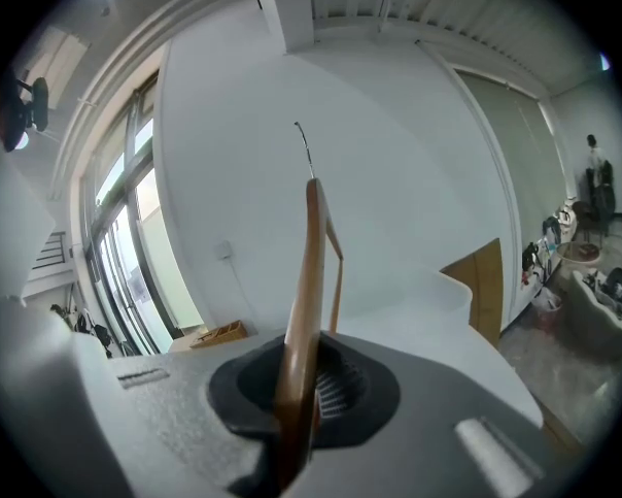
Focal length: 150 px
> What's the range from the camera to pixel (384, 170)?
721 mm
> How far does pixel (401, 293) lie from the point of view of this shot?
736 mm
> Give an estimate of the distance between pixel (405, 250) and pixel (401, 293).
228 mm
> Could you estimate how far pixel (405, 250) is from the camera?
742 mm
> Pixel (231, 327) to pixel (384, 170), how far?
1212 mm
> What's the depth of pixel (168, 202) in this frame?
797 mm
> Give me the depth of pixel (297, 264).
785 mm
> I need the actual distance from pixel (168, 202) to pixel (243, 222), not the on-screen one.
615 mm
